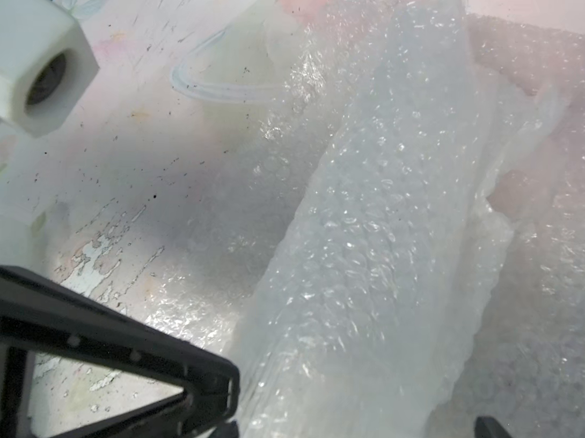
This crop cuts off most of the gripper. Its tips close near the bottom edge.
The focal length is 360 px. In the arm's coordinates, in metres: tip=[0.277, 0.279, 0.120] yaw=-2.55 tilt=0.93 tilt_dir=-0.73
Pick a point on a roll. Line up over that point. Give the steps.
Roll: pixel (373, 240)
Going straight down, the gripper lands at: (412, 420)
Gap right in the image ≈ 0.002 m
Gap up in the image ≈ 0.062 m
Image right, in the arm's axes = (cos(yaw), sin(yaw)) = (cos(-2.55), sin(-2.55)) = (-0.830, -0.558)
Image up, in the arm's axes = (-sin(yaw), cos(yaw)) = (0.558, -0.830)
Move = gap right · image right + gap up · image up = 0.002 · (-0.830, -0.558) + 0.062 · (0.558, -0.830) = (0.033, -0.053) m
Goal = tip + move = (0.277, 0.279) + (0.033, -0.053) = (0.310, 0.226) m
Length of the move = √(0.033² + (-0.053)²) = 0.062 m
Lined up already (within 0.02 m)? 0.062 ≥ 0.02, so no
